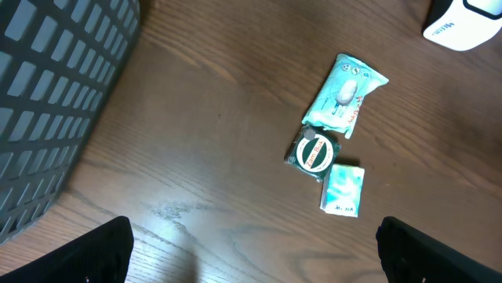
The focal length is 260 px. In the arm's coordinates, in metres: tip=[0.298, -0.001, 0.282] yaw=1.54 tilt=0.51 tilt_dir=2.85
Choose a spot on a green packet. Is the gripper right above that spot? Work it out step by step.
Green packet: at (312, 152)
Going straight down, the gripper lands at: (224, 171)
Gap right in the picture: about 0.128 m
Gap up in the picture: about 0.029 m
Picture right, in the arm's axes = (cos(yaw), sin(yaw)) = (cos(1.54), sin(1.54)) = (0.031, 1.000)
Picture up, in the arm's axes = (-sin(yaw), cos(yaw)) = (-1.000, 0.031)
Move = gap right * picture right + gap up * picture up = 0.128 * (0.031, 1.000) + 0.029 * (-1.000, 0.031) = (-0.025, 0.129) m
Target = tip + move = (0.298, -0.001) + (-0.025, 0.129) = (0.273, 0.128) m
Distance to move = sqrt((-0.025)^2 + 0.129^2) = 0.131 m
Lined up (within 0.02 m)? 0.131 >= 0.02, so no
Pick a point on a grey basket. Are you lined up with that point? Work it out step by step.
Grey basket: at (68, 39)
Going straight down, the gripper lands at: (224, 171)
Gap right in the picture: about -0.139 m
Gap up in the picture: about 0.123 m
Picture right, in the arm's axes = (cos(yaw), sin(yaw)) = (cos(1.54), sin(1.54)) = (0.031, 1.000)
Picture up, in the arm's axes = (-sin(yaw), cos(yaw)) = (-1.000, 0.031)
Move = gap right * picture right + gap up * picture up = -0.139 * (0.031, 1.000) + 0.123 * (-1.000, 0.031) = (-0.127, -0.135) m
Target = tip + move = (0.298, -0.001) + (-0.127, -0.135) = (0.171, -0.136) m
Distance to move = sqrt((-0.127)^2 + (-0.135)^2) = 0.185 m
Lined up (within 0.02 m)? 0.185 >= 0.02, so no
